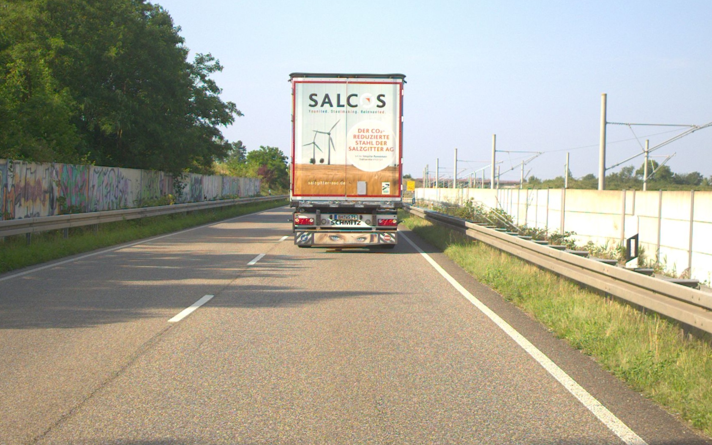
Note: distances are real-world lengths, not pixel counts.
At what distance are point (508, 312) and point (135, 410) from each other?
8553 millimetres

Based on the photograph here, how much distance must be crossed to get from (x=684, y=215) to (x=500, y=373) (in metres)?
41.2

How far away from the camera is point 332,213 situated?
34676mm

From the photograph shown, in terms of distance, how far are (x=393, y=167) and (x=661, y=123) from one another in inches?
1505

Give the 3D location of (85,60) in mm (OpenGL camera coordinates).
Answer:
(-10668, 6356, -57059)

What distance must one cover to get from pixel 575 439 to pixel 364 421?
1451 millimetres

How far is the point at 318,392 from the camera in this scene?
10795 millimetres

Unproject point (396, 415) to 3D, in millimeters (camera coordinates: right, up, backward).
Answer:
(271, -1289, -9761)

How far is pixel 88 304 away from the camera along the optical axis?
18.3m

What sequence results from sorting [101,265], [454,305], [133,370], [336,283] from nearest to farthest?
[133,370] → [454,305] → [336,283] → [101,265]

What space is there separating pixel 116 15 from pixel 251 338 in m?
47.2

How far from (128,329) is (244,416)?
560cm

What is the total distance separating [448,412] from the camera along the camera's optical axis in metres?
9.90

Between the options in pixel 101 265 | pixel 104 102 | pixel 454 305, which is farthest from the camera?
pixel 104 102

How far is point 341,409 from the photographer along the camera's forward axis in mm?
10061

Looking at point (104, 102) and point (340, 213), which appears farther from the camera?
point (104, 102)

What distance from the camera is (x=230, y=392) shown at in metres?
10.7

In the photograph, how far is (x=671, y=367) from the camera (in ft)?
35.8

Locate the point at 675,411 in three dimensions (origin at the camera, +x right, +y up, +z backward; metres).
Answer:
(2.19, -1.29, -9.94)

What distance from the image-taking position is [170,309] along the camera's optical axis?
17.7m

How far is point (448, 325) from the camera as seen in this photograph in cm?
1607

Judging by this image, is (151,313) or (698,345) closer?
(698,345)

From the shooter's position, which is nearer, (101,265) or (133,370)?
(133,370)
